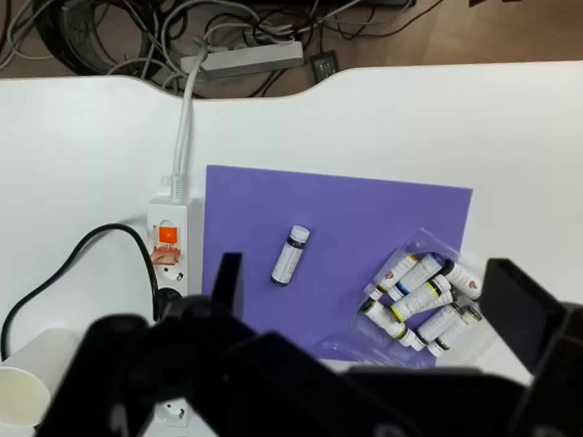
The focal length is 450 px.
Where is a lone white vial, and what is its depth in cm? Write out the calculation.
Location: (288, 256)
Opposite edges: (277, 284), (302, 227)
Size in pixels = √((302 - 277)² + (284 - 227)²) = 62 px
Physical size ≈ 8.0 cm
Distance = focal length × physical size / size in pixels = 450 × 8.0 / 62 = 58.1 cm
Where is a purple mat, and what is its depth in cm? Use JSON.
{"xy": [255, 194], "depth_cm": 54.9}
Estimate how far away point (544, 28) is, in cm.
115.4
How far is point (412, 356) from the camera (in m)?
0.601
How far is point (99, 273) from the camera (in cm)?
58.6
